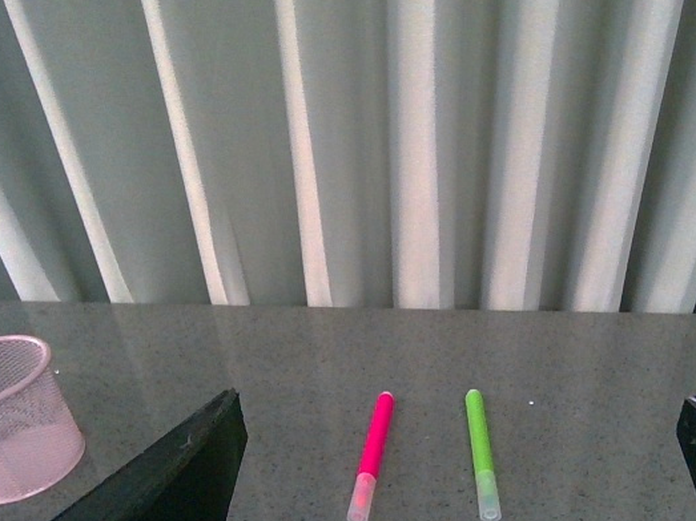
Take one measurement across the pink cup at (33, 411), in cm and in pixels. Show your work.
True span ≈ 12.2 cm
Endpoints: (33, 338), (33, 495)
Span in the image = 495 - 338 = 157 px
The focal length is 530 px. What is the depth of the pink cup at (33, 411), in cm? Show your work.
Distance = focal length * true span / span in the image = 530 * 12.2 / 157 = 41.2 cm
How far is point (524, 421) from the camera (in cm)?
48.1
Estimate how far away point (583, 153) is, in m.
0.598
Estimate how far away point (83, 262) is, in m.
0.693
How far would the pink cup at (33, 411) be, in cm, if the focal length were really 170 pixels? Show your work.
Distance = focal length * true span / span in the image = 170 * 12.2 / 157 = 13.2 cm
